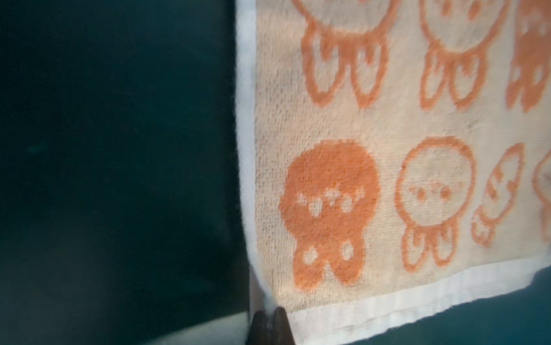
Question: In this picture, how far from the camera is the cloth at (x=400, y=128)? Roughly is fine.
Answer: I'd say 4 inches.

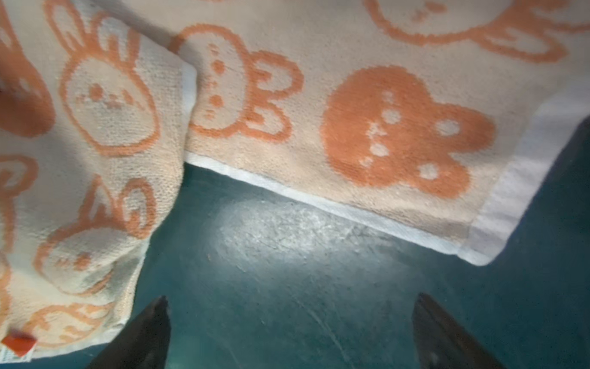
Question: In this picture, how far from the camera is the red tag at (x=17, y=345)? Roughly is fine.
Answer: I'd say 6 inches.

